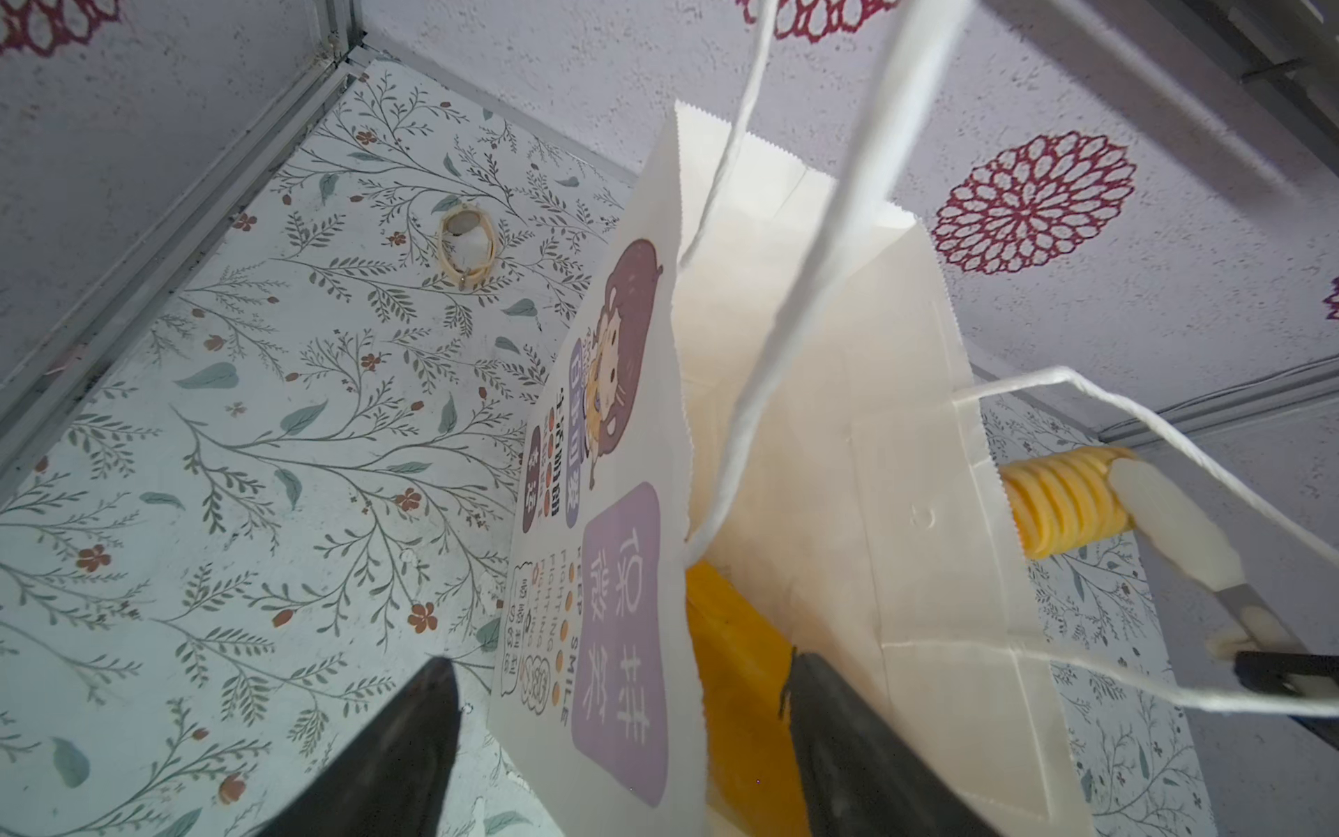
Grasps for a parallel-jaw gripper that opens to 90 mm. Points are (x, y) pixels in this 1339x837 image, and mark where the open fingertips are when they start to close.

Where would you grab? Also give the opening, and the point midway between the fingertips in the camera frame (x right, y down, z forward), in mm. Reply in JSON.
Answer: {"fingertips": [[423, 249], [507, 250]], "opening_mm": 72, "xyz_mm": [-146, -138, 423]}

